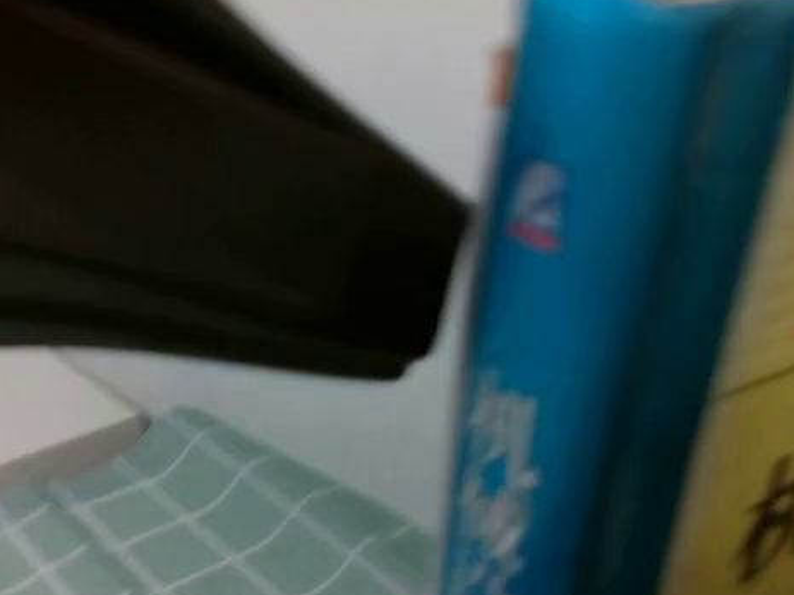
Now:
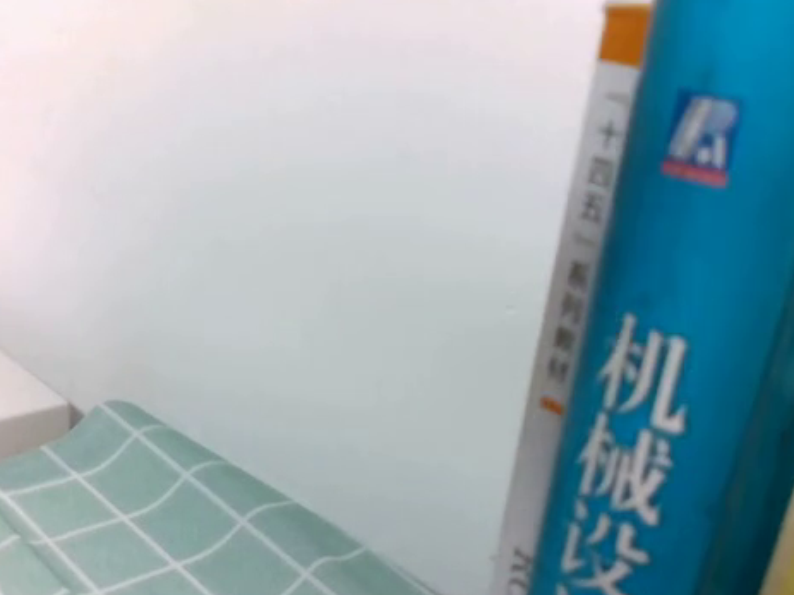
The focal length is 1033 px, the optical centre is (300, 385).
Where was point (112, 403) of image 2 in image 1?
[178, 410]
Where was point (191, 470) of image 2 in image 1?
[246, 467]
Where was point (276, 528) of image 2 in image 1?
[325, 514]
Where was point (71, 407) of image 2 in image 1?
[142, 416]
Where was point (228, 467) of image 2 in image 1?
[282, 459]
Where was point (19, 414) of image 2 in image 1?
[93, 430]
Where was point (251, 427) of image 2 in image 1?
[297, 420]
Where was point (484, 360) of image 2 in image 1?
hidden
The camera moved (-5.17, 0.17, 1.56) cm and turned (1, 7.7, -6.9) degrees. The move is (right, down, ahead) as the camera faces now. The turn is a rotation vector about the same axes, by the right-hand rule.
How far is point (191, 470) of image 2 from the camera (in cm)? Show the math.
In image 1: (246, 467)
Lens distortion: small
Without the rotation = (246, 467) rotated by (-1, -7.7, 6.9) degrees = (94, 471)
Disparity in x = 94 - 191 = -97 px
Pixels from centre = 94 - 300 = -206 px
Depth = (focal length * move right - pixels from centre * move ahead) / disparity = (1033 * (-5.17) - (-206) * 1.56) / (-97) = (-5340.61 - (-321.36)) / (-97) = -5019.25 / (-97) = 51.7 cm
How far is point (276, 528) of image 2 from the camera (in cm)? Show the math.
In image 1: (325, 514)
Lens distortion: small
Without the rotation = (325, 514) rotated by (-1, -7.7, 6.9) degrees = (169, 527)
Disparity in x = 169 - 276 = -107 px
Pixels from centre = 169 - 300 = -131 px
Depth = (focal length * move right - pixels from centre * move ahead) / disparity = (1033 * (-5.17) - (-131) * 1.56) / (-107) = (-5340.61 - (-204.36)) / (-107) = -5136.25 / (-107) = 48.0 cm
